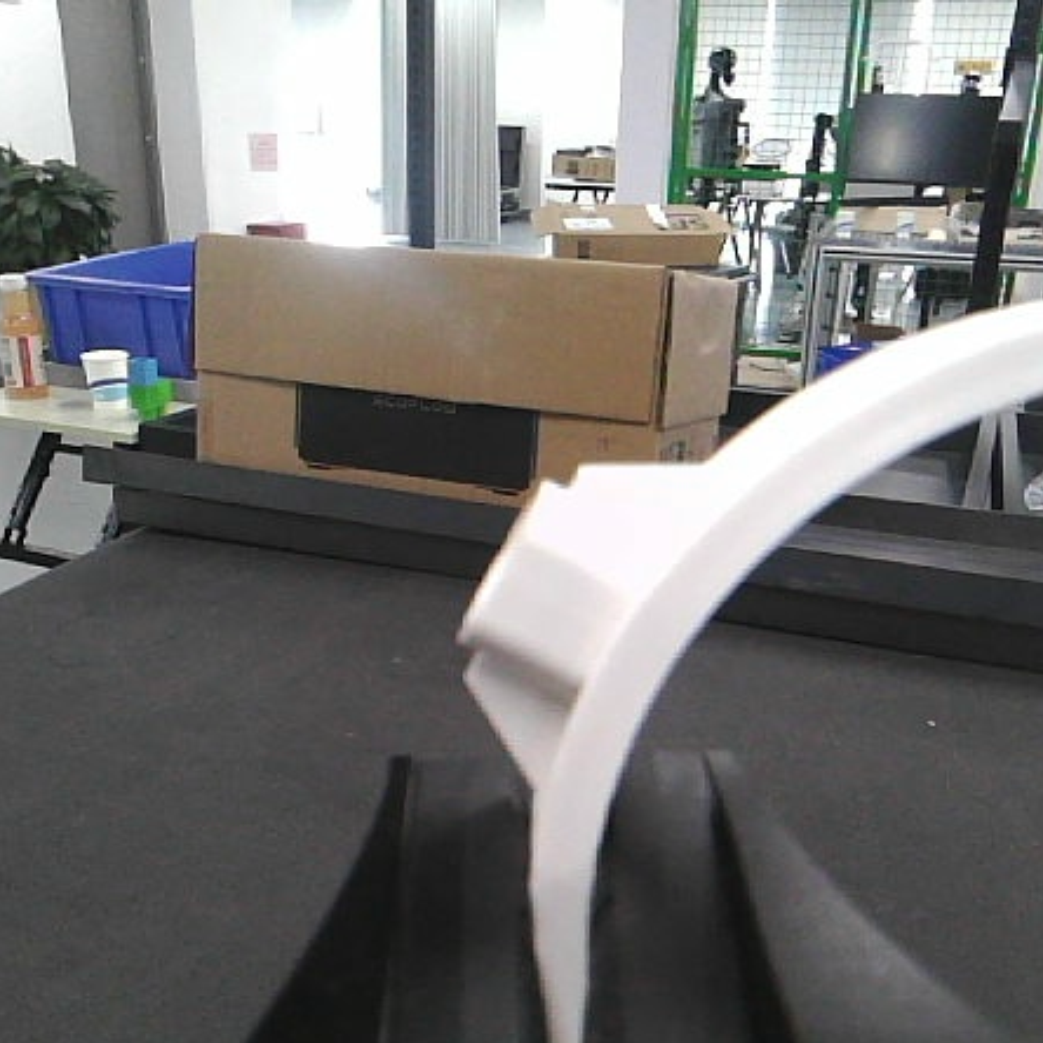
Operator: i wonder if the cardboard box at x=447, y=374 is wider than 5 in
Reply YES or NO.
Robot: YES.
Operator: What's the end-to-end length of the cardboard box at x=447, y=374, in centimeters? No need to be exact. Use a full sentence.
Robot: The physical length of the cardboard box at x=447, y=374 comes to roughly 50 cm.
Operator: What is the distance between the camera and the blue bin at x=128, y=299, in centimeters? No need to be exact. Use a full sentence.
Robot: Seen from the camera, the blue bin at x=128, y=299 lies at a depth of 174 cm.
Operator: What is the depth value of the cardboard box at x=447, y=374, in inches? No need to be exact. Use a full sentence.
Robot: The distance between the lens and the cardboard box at x=447, y=374 is 40 in.
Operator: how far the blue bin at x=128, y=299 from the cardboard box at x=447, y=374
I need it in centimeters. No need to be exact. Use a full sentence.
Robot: The Euclidean distance from the blue bin at x=128, y=299 to the cardboard box at x=447, y=374 measures 93 cm.
